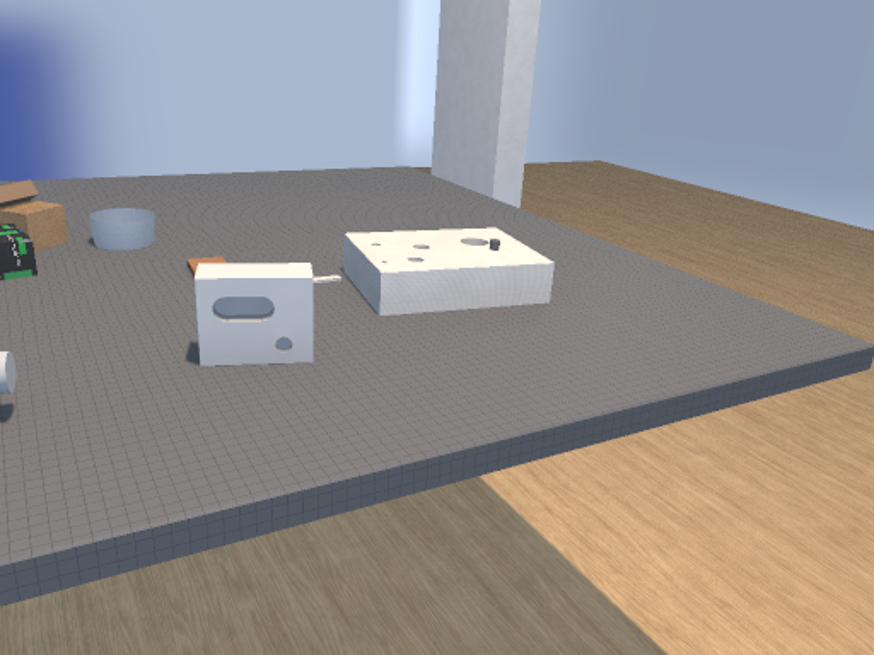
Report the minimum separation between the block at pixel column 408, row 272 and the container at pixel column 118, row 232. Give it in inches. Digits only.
10.3
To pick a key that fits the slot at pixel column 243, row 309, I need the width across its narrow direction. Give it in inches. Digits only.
0.9
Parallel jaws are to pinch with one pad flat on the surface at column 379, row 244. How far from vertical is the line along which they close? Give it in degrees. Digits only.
0
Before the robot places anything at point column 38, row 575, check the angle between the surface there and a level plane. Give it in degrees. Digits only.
90
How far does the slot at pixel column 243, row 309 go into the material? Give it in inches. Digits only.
0.6
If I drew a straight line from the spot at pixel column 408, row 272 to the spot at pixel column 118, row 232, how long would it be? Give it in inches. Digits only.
15.8
